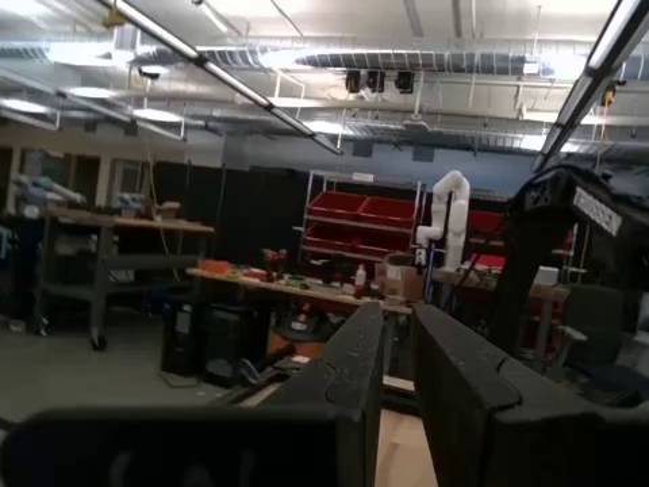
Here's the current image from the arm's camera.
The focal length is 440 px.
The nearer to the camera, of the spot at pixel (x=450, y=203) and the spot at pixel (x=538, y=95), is the spot at pixel (x=450, y=203).
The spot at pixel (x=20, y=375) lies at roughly 2.7 m from the camera.
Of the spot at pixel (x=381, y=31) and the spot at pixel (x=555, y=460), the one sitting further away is the spot at pixel (x=381, y=31).
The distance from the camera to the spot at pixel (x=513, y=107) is 3.9 m.
